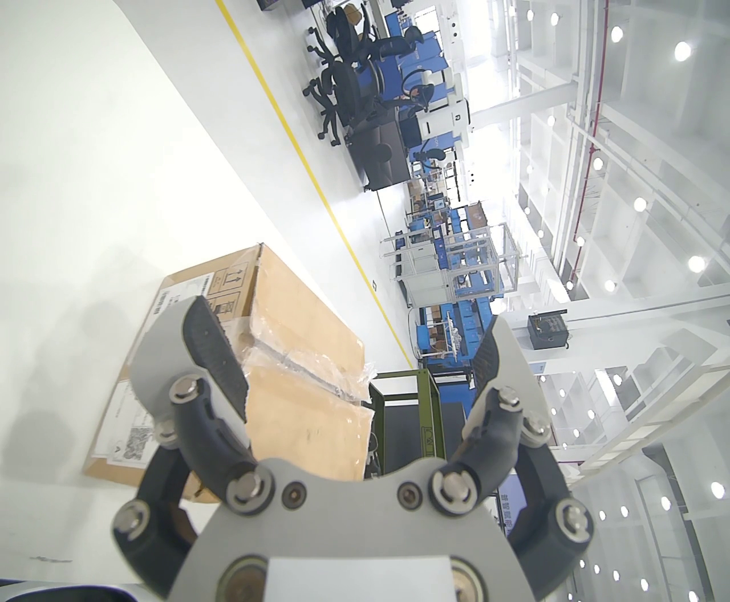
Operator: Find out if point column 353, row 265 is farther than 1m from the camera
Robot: yes
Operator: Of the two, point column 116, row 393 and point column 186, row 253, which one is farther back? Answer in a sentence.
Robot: In terms of distance to the camera, between point column 116, row 393 and point column 186, row 253 the larger belongs to point column 186, row 253.
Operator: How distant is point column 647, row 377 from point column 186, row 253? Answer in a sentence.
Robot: The Euclidean distance from point column 186, row 253 to point column 647, row 377 measures 6.70m.
